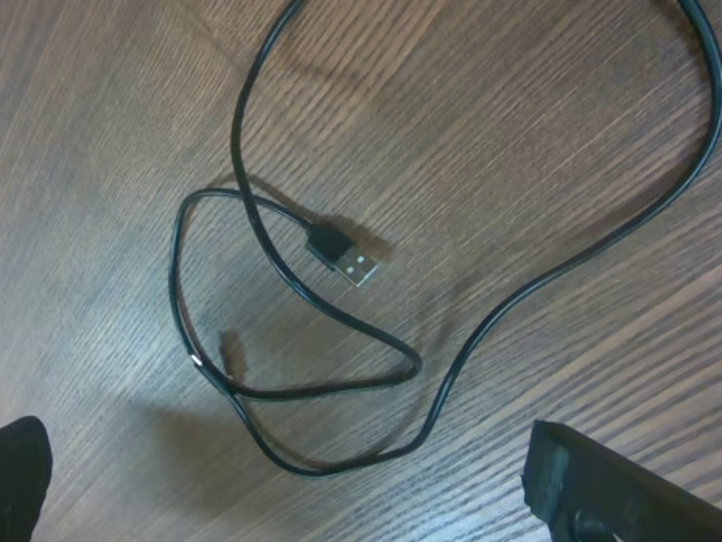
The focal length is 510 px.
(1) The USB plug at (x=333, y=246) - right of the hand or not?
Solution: yes
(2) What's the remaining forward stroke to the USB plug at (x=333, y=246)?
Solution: Approximately 11 centimeters.
